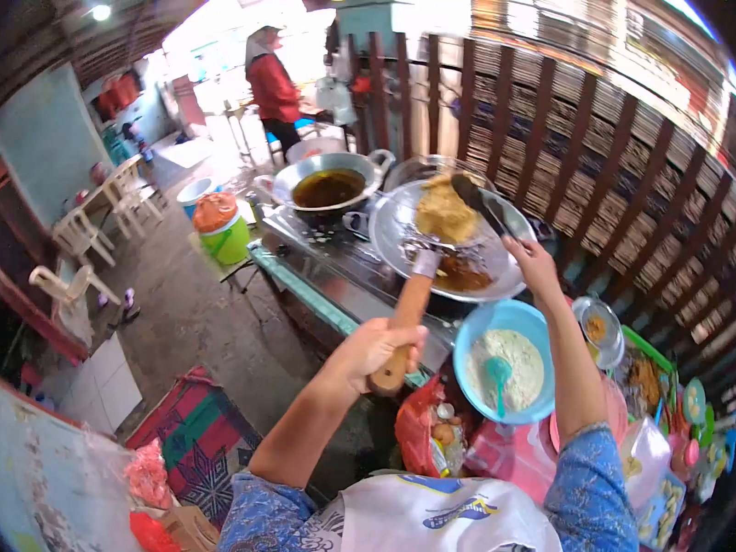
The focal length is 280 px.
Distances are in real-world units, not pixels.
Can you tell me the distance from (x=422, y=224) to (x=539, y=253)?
255mm

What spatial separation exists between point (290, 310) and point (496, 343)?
0.831 meters

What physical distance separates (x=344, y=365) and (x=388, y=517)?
0.166 metres

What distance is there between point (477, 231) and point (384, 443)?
114.1 centimetres

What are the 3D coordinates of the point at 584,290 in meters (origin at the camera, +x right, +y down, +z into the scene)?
(1.021, 0.056, 1.045)

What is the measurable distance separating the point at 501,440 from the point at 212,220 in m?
1.187

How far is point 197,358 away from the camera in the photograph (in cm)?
144.3

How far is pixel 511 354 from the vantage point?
59.5 centimetres

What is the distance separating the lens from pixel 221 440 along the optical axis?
3.726ft

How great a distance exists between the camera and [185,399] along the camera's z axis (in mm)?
1261

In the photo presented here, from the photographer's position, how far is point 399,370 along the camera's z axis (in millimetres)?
272

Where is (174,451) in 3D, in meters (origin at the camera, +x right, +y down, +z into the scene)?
(-1.072, 0.974, 1.072)

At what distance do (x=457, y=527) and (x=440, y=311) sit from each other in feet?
1.817

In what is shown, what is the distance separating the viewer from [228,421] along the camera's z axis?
1.212m

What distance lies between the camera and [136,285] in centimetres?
189.7

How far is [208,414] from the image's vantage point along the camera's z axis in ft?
4.025

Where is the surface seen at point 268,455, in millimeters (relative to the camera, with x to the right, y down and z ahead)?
(-113, 205, 262)

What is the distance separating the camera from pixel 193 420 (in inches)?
46.73
